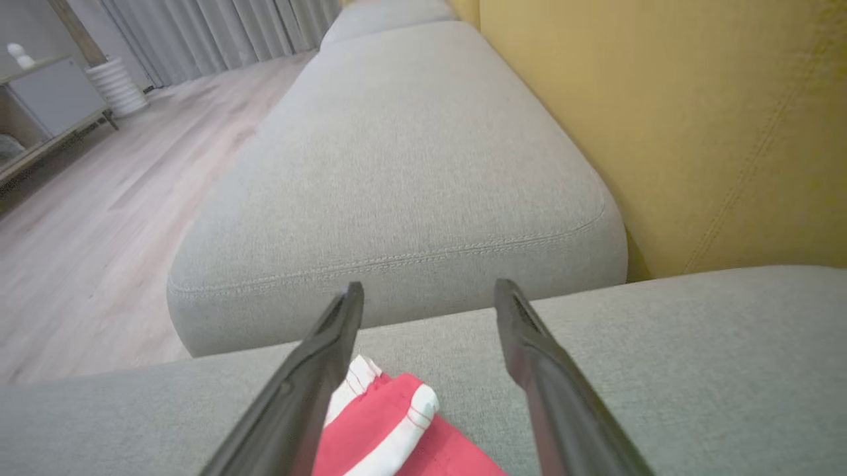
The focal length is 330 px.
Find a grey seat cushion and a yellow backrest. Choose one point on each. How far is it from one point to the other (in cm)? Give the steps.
Grey seat cushion: pixel (410, 184), depth ≈ 37.6 cm
Yellow backrest: pixel (689, 88), depth ≈ 28.8 cm
Offset in the image plane ≈ 26.8 cm
Depth offset = 37.6 − 28.8 = 8.8 cm
Total distance = √(offset in the image plane² + depth offset²) = √(26.8² + 8.8²) = 28.2 cm
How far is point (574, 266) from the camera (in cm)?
33.3
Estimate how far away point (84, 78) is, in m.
1.90
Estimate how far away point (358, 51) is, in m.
0.86
